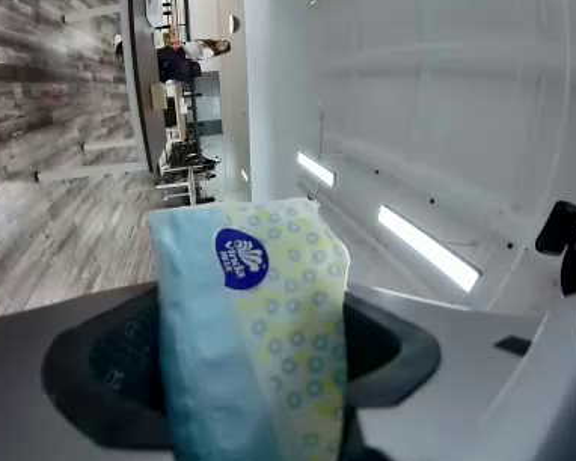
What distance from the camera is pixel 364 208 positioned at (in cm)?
387.0

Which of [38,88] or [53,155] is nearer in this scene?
[38,88]

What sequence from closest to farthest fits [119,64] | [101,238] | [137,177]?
[101,238], [119,64], [137,177]

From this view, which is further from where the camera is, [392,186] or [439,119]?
[392,186]

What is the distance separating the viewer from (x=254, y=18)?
3.140 meters

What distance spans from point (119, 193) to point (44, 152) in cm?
132.2

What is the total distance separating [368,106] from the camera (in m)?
3.187

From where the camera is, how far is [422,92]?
2.338 meters

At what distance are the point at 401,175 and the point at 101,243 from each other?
11.855ft

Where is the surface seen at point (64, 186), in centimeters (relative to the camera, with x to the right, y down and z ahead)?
(-151.1, -21.6, 108.7)

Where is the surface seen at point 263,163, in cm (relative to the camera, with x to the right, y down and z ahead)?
(-55.0, -152.8, 503.9)

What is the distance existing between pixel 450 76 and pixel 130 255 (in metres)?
4.205

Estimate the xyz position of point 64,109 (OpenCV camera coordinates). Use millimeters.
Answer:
(-1582, -782, 978)

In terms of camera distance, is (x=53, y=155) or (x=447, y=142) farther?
(x=447, y=142)

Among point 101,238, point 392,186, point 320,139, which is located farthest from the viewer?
point 320,139

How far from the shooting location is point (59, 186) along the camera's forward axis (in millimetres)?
1039

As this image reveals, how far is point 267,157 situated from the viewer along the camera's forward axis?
500.2 cm

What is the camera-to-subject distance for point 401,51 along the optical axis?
230.8cm

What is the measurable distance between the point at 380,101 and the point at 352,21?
1479mm

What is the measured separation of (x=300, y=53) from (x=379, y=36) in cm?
196.4

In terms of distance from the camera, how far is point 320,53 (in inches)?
143.63

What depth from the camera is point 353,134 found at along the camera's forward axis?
12.038 ft

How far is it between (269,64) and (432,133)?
3.334 meters
